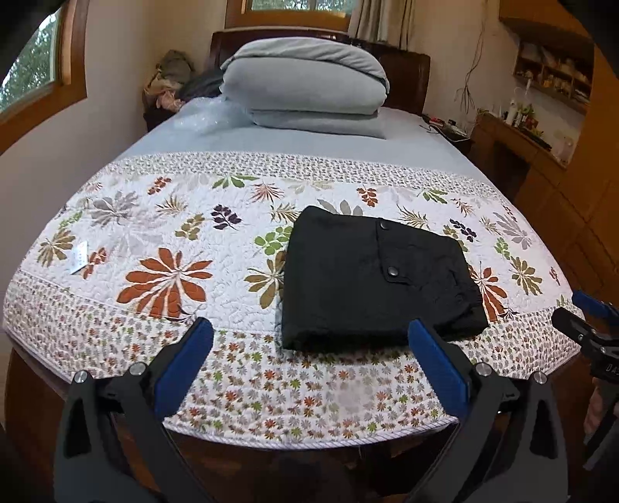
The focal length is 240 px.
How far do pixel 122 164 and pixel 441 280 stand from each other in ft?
3.405

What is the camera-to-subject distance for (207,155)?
2.346ft

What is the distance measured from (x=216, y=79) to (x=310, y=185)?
1457 millimetres

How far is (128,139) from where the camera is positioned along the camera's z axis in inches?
49.88

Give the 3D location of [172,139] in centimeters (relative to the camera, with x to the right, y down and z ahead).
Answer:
(-60.6, -50.9, 81.9)

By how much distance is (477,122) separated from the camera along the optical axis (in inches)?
70.06

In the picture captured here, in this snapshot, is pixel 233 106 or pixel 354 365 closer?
pixel 354 365

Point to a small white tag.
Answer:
(79, 255)

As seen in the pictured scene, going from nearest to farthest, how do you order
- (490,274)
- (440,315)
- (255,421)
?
(255,421) → (440,315) → (490,274)

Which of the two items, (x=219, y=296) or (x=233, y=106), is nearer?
(x=219, y=296)

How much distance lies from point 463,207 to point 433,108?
6.044 ft

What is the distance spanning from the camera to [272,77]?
76.2 cm

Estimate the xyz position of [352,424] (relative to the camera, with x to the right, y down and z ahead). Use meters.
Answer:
(0.053, 0.220, 0.248)

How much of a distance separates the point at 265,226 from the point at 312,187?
223 mm

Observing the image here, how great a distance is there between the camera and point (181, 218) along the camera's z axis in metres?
0.473

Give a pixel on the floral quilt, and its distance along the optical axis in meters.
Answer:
(174,240), 0.418 meters

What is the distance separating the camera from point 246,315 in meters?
0.333

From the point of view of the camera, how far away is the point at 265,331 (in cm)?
31.9

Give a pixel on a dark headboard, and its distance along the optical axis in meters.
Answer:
(406,77), 1.505 meters

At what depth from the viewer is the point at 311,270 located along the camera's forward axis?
317 mm
